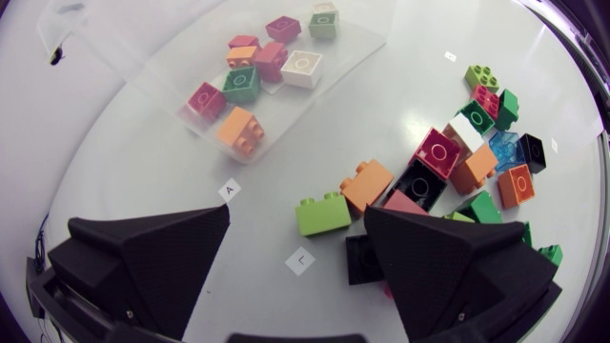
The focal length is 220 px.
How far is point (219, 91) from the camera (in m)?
0.107
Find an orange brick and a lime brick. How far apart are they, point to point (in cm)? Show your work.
Orange brick: pixel (367, 183), depth ≈ 12.9 cm
Lime brick: pixel (322, 214), depth ≈ 12.6 cm
Difference across the image ≈ 3.4 cm
Depth difference = 12.9 - 12.6 = 0.3 cm
Total distance = √(difference across the image² + depth difference²) = √(3.4² + 0.3²) = 3.4 cm
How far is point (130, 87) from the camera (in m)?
0.313
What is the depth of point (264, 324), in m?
0.126
